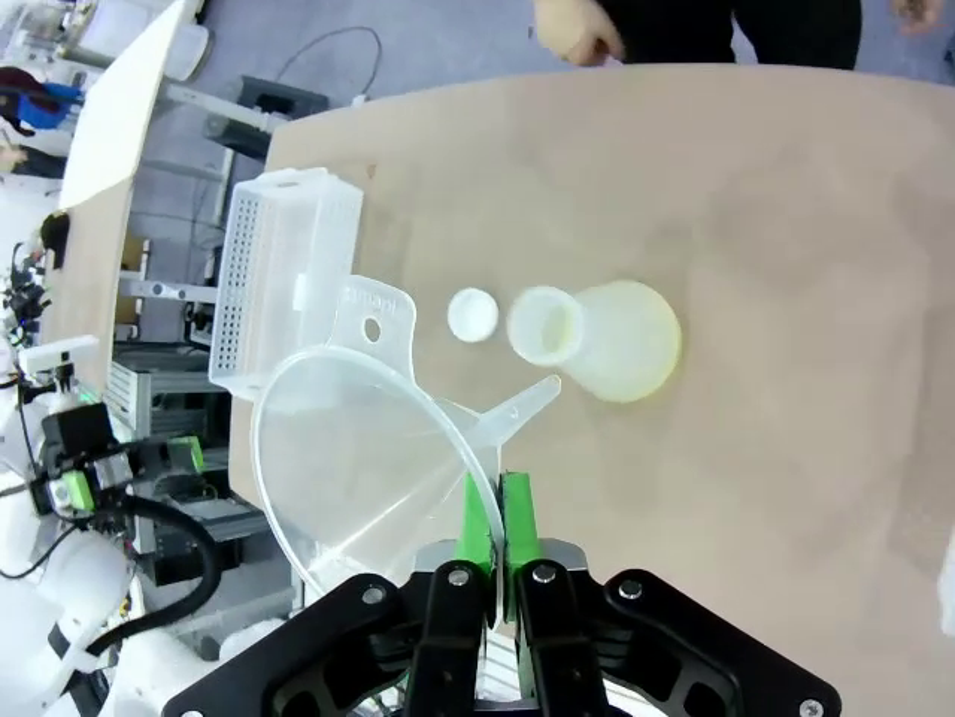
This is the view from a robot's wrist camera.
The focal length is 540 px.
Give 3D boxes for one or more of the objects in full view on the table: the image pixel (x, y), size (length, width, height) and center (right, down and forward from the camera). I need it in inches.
1. translucent plastic bottle: [621, 341]; [3.4, 2.9, 6.5]; [3.9, -0.6, 15.0] in

